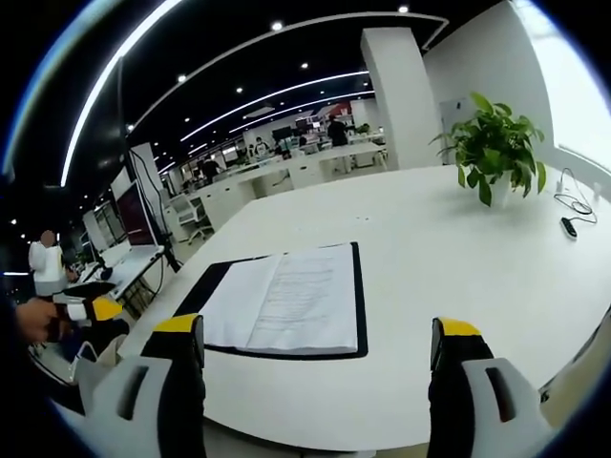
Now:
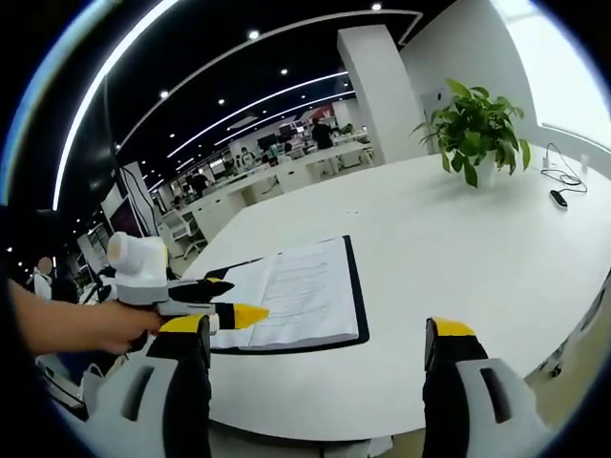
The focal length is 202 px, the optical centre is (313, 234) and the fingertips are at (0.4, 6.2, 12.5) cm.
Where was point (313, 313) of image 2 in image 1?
[314, 321]
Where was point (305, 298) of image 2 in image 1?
[307, 304]
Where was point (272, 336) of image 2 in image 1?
[271, 340]
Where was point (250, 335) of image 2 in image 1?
[249, 336]
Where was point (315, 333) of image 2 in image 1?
[314, 343]
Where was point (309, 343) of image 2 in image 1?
[308, 351]
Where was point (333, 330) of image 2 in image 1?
[332, 342]
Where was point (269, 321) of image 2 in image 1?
[269, 324]
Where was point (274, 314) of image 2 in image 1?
[274, 318]
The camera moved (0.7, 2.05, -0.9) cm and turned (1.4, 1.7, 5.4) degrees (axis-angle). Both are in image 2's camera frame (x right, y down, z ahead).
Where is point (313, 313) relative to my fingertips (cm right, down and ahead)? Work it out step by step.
Same point in image 1: (314, 321)
Lens distortion: too large to triangulate
Depth ~ 32.1 cm
Right of the camera ~ 0.0 cm
Down from the camera ~ 13.3 cm
From the fingertips = (right, down, depth) - fingertips = (0.0, 13.3, 32.1) - (0.4, 6.2, 12.5) = (-0.4, 7.1, 19.6) cm
Would closing now pinch that exact spot? no
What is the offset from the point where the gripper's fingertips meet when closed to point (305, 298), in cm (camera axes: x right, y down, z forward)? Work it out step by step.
Same point in image 1: (307, 304)
Lens distortion: too large to triangulate
Depth ~ 36.1 cm
Right of the camera ~ -1.4 cm
Down from the camera ~ 11.8 cm
From the fingertips = (right, down, depth) - fingertips = (-1.4, 11.8, 36.1) - (0.4, 6.2, 12.5) = (-1.8, 5.6, 23.6) cm
Would closing now pinch that exact spot? no
